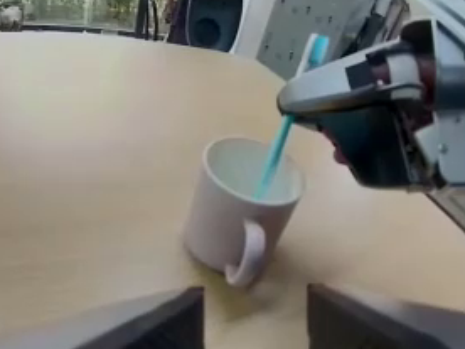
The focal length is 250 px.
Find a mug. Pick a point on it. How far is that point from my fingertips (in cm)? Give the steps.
Where the fingertips would meet: pixel (258, 280), depth ~ 11.0 cm
Mug: pixel (231, 231), depth ~ 16.9 cm
Forward = object depth - fingertip depth = 16.9 - 11.0 = 5.9 cm
Right of the fingertips ~ -1.4 cm
Down from the fingertips ~ -0.7 cm
Distance = sqrt(forward**2 + right**2 + down**2) = sqrt(5.9**2 + (-1.4)**2 + (-0.7)**2) = 6.1 cm
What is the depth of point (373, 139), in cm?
18.3
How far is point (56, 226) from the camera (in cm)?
18.2
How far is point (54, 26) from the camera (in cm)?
176.6
